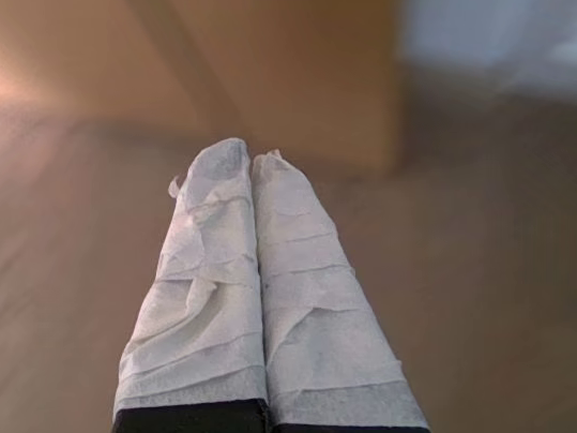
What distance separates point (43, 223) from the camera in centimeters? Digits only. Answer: 78.6
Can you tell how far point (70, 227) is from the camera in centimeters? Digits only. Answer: 78.1
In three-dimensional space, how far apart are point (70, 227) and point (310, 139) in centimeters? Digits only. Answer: 29.9
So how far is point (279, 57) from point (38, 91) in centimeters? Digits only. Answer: 35.0
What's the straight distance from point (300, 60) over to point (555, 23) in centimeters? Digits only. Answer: 24.9
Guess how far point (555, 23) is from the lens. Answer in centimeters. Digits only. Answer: 63.0
